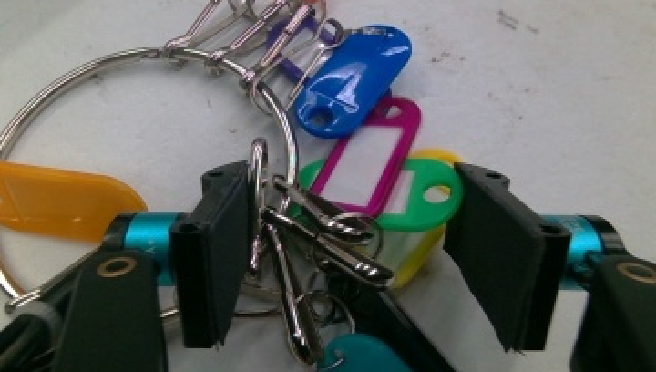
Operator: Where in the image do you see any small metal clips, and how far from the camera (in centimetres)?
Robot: (308, 236), 9.5 centimeters
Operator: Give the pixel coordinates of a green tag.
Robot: (421, 201)
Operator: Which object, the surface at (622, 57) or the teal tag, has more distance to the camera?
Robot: The surface at (622, 57)
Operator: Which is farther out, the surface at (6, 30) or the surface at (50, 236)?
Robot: The surface at (6, 30)
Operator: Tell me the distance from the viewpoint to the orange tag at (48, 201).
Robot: Around 9.7 centimeters
